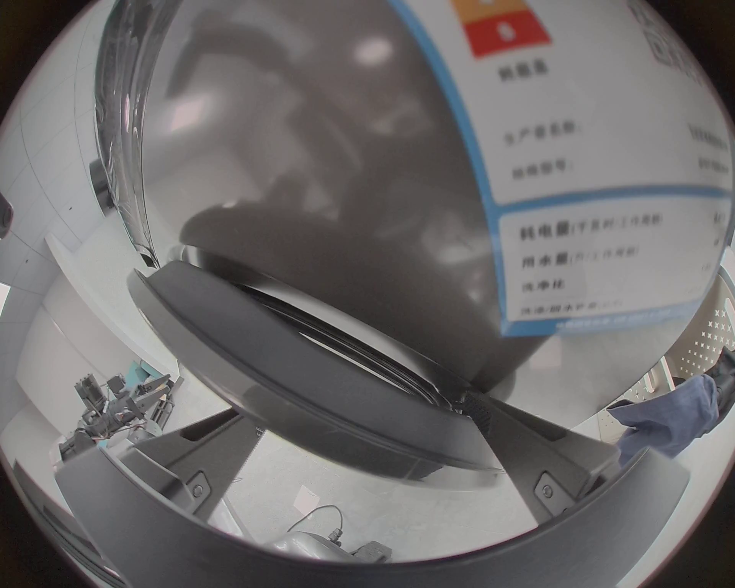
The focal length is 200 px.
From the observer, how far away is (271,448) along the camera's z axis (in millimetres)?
713

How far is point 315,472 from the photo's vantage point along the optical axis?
559 millimetres

